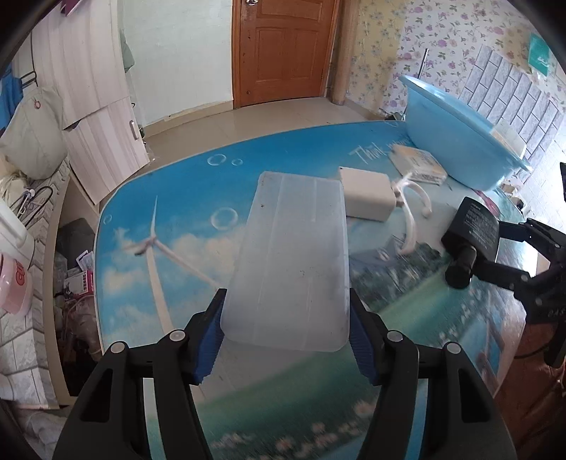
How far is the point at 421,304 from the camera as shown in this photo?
12.8 cm

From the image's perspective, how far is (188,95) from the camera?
44.97 inches

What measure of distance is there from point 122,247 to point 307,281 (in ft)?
0.485

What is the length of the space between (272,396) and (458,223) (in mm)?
195

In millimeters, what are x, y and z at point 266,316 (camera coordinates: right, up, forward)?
(-8, -36, 92)

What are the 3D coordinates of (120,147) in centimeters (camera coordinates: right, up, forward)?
(-69.1, 37.6, 66.2)

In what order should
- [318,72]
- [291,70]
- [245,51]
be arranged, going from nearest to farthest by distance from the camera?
[245,51], [291,70], [318,72]

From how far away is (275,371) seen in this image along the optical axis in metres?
0.103

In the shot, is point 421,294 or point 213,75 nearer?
point 421,294

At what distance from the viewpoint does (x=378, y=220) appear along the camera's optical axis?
167 mm

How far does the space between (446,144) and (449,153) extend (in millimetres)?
12

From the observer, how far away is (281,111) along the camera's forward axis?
1439 millimetres

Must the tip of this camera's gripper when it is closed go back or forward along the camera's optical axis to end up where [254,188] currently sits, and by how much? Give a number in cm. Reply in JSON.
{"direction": "forward", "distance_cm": 5.2}

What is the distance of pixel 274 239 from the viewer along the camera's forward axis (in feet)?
0.375

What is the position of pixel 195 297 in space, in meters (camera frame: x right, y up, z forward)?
(-0.056, -0.038, 0.125)

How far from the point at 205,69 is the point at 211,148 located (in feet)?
2.035

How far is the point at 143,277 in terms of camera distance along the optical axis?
0.128 metres

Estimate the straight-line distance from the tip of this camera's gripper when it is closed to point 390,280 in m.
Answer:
0.075

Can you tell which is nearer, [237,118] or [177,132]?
[177,132]

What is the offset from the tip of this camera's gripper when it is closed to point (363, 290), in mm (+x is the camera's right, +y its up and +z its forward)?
(52, 0, 3)

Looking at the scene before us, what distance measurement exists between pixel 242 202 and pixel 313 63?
189.5cm

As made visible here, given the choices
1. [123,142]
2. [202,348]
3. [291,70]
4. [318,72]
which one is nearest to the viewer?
[202,348]

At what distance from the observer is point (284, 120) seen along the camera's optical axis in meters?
1.348

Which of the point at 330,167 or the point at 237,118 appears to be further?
the point at 237,118

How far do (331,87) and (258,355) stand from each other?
2099mm

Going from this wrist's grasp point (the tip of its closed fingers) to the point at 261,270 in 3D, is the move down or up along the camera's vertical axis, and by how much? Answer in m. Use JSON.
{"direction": "up", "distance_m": 0.019}

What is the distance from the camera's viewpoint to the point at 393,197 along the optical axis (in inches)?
5.97
